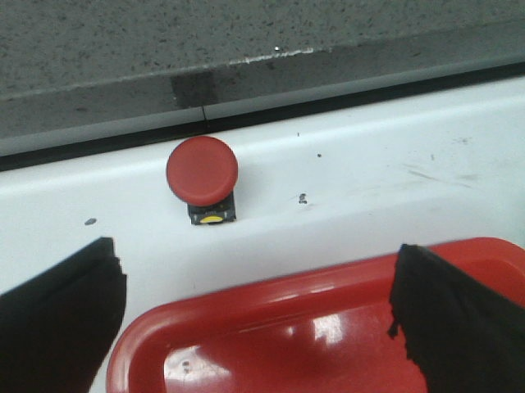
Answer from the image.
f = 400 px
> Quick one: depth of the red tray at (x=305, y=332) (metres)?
approx. 0.256 m
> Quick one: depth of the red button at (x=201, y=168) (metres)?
approx. 0.216 m
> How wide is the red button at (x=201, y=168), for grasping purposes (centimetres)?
approx. 3.8 cm
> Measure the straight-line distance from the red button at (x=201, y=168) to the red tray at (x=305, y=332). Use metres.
approx. 0.126 m
